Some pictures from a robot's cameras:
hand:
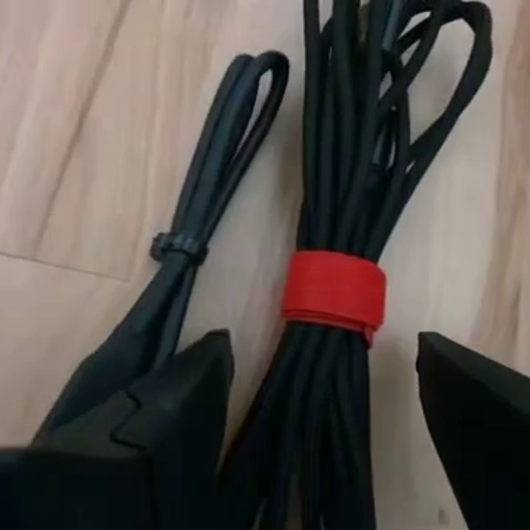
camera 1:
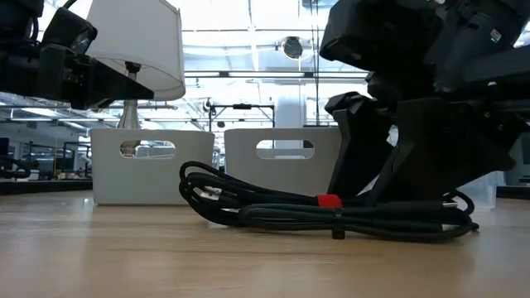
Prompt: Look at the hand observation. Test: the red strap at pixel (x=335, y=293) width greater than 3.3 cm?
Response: No

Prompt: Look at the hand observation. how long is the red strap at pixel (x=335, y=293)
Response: 2.1 cm

